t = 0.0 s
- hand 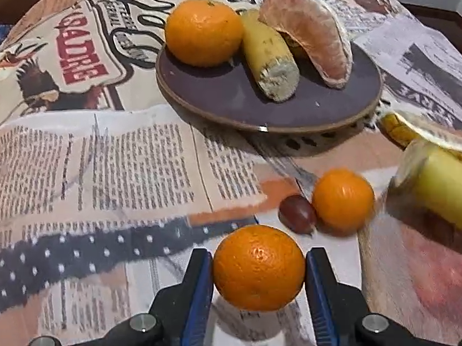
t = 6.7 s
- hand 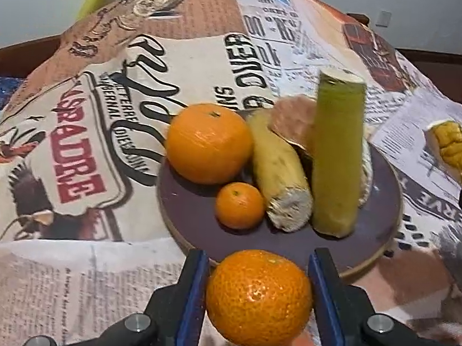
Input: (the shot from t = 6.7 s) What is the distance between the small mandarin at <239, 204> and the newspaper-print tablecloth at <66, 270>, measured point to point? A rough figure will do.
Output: Approx. 129 millimetres.
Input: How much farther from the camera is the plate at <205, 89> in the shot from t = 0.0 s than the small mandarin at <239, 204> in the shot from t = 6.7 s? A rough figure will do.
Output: 36 millimetres.
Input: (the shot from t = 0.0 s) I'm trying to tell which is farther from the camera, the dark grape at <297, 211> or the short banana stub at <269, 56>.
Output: The short banana stub.
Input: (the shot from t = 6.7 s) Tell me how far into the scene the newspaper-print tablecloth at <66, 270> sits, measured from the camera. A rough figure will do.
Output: Approx. 195 millimetres.
